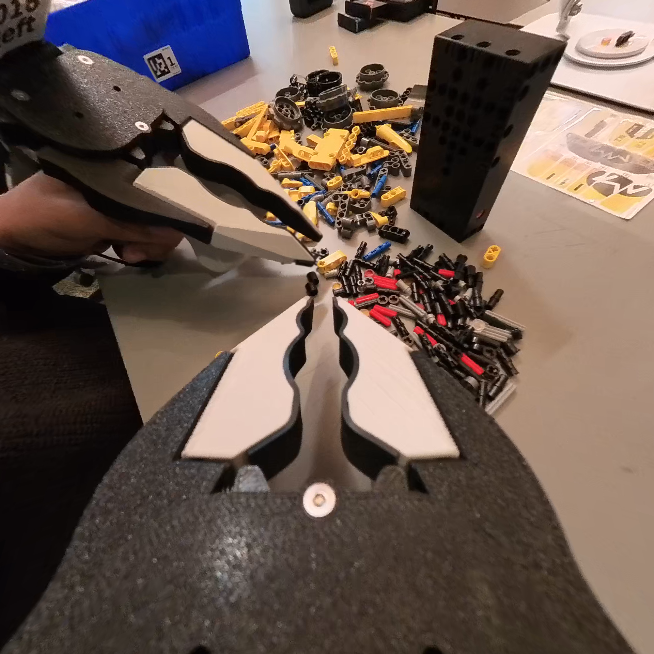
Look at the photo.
Which has the larger depth value, the spot at column 6, row 597 or the spot at column 361, row 131?
Answer: The spot at column 361, row 131.
The yellow connector near column 330, row 262 is how far from the camera? No need to be exact.
Answer: Approximately 0.21 m.
Find the real distance, not the image one, between the yellow connector near column 330, row 262 and the spot at column 184, row 417. No need to be exact.
Answer: Approximately 0.16 m.
What's the depth of the spot at column 184, row 417 in this frame? No need to be exact.
Answer: Approximately 0.07 m.
Is the gap between the camera and the spot at column 84, row 321 smaller than 0.1 m?
Answer: Nope.
depth of the spot at column 193, row 460
No need to be exact.
Answer: Approximately 0.06 m.
